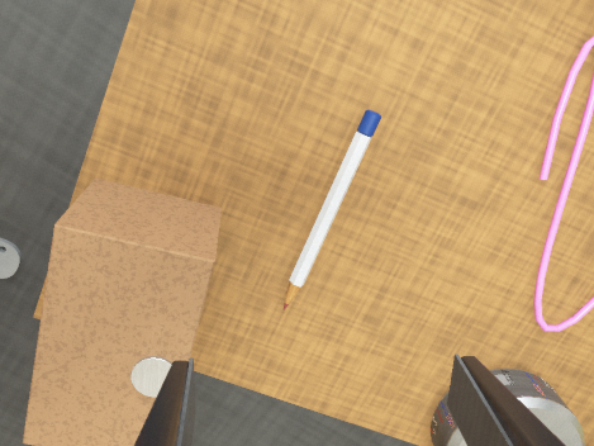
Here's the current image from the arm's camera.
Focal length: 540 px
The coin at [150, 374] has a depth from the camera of 25.6 centimetres.
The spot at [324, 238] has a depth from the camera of 31.0 centimetres.
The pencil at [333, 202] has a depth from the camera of 29.8 centimetres.
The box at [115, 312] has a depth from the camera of 24.4 centimetres.
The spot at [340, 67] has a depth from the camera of 28.0 centimetres.
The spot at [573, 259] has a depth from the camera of 33.4 centimetres.
